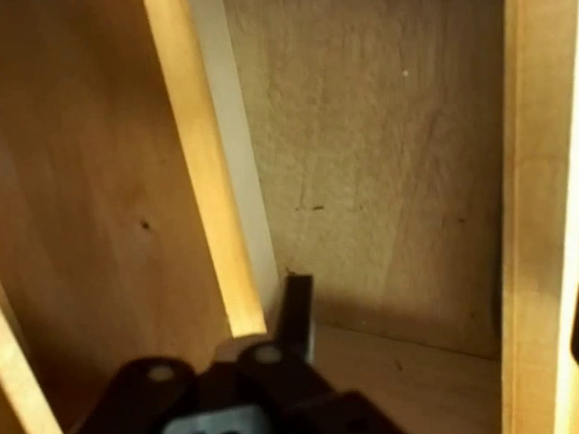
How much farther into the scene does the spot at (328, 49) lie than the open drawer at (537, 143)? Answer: 89mm.
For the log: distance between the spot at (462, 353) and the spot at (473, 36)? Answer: 138mm.
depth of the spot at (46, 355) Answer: 311mm.
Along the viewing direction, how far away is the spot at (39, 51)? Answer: 210mm.
